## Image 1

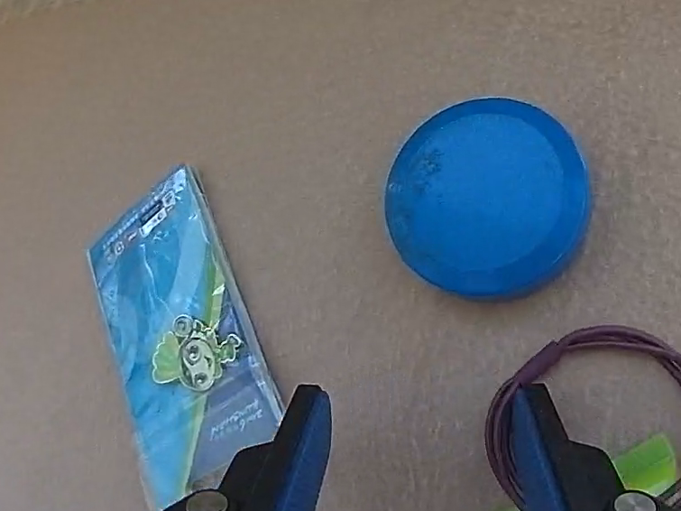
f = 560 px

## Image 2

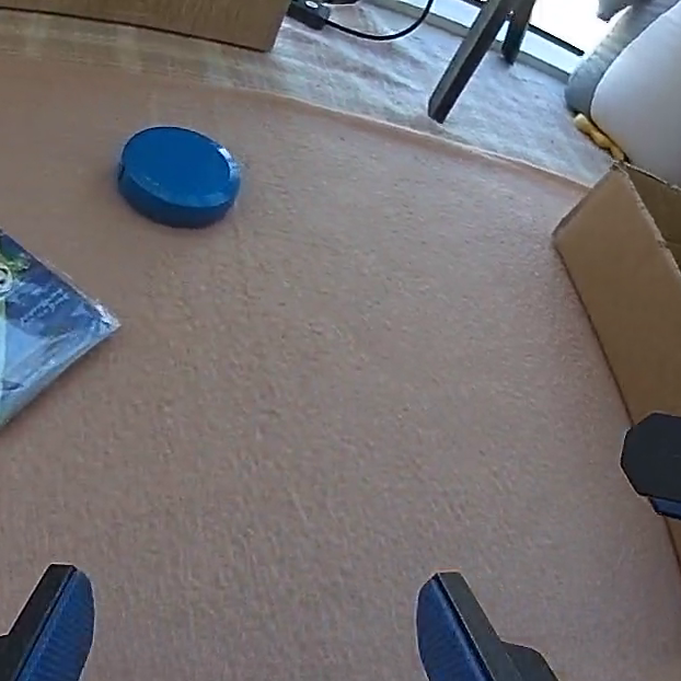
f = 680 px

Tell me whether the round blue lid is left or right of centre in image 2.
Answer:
Left
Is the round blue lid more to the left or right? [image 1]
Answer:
Right
